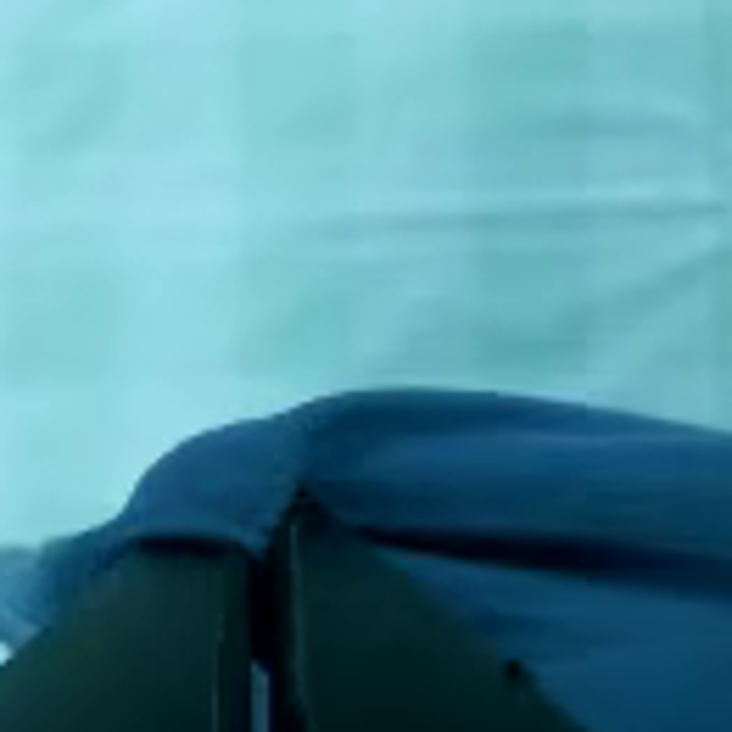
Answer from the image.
What's the distance from my viewpoint to pixel (600, 243)? No need to be exact.
Answer:
It's roughly 46 cm from the lens.
What's the as-the-crow-flies distance from pixel (187, 125) to pixel (148, 410)? No need to be exact.
Answer:
Around 10 cm, point to point.
Pixel (187, 125) — depth? No need to be exact.
Answer:
Estimated at 46 cm.
Pixel (477, 69) from pixel (695, 170), distance? No need to be exact.
Answer:
8 cm
Kindly provide the distance between pixel (600, 243) and pixel (226, 393). No need to be exact.
Answer:
14 cm
